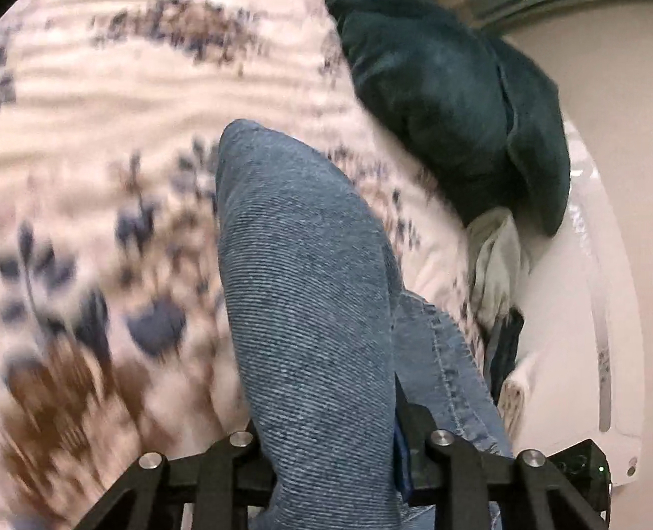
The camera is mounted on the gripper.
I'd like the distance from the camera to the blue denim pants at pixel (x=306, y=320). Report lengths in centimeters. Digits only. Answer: 8.6
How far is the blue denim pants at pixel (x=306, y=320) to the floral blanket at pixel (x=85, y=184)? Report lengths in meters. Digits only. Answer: 0.218
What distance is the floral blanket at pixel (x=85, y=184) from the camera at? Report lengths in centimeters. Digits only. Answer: 17.7
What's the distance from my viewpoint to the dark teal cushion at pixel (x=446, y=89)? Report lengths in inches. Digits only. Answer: 18.4
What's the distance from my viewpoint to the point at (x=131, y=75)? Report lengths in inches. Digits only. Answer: 8.5
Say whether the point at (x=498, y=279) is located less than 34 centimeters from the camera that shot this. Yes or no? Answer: no
